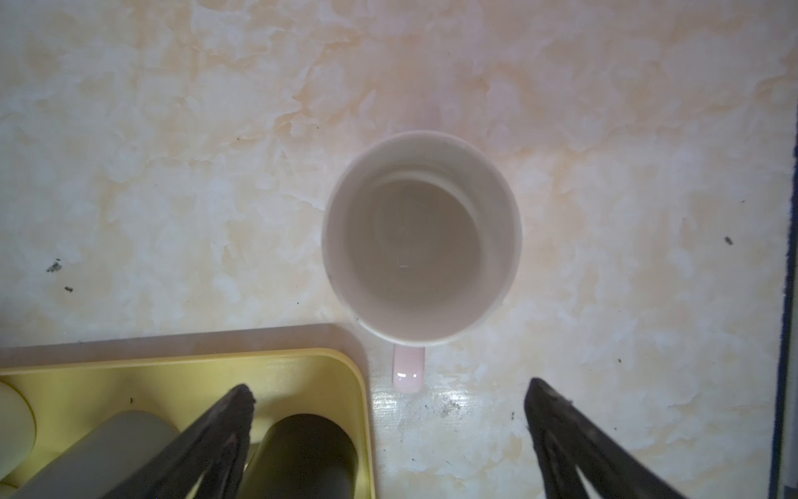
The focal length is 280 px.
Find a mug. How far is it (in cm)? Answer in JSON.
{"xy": [422, 233], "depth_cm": 21.1}
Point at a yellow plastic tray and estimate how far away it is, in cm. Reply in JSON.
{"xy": [309, 380], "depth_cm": 21.9}
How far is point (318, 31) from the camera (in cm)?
20.1
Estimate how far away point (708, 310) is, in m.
0.21
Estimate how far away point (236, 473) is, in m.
0.06
